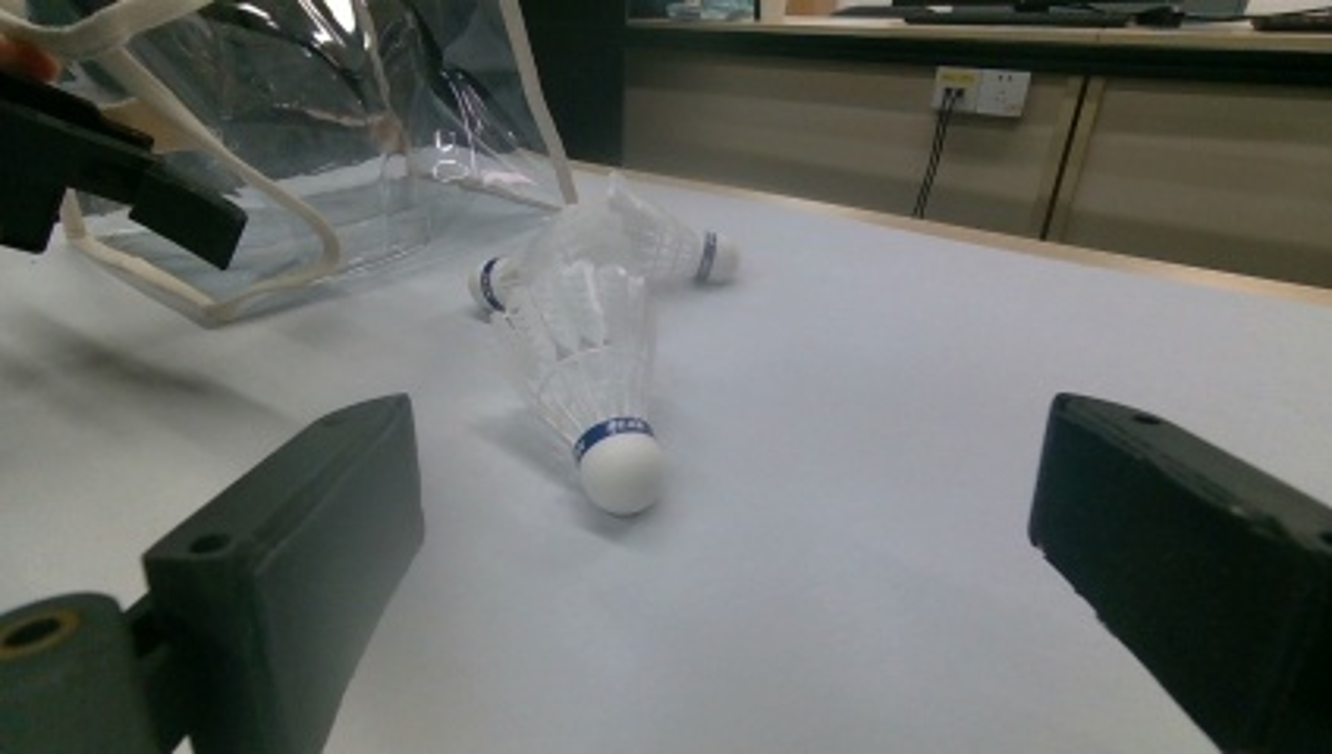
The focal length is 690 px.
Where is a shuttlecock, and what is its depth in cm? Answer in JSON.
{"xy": [570, 325], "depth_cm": 22.6}
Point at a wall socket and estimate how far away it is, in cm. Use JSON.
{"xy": [991, 89], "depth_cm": 134.3}
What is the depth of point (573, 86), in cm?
130.7
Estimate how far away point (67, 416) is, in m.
0.26
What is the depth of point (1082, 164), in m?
1.31
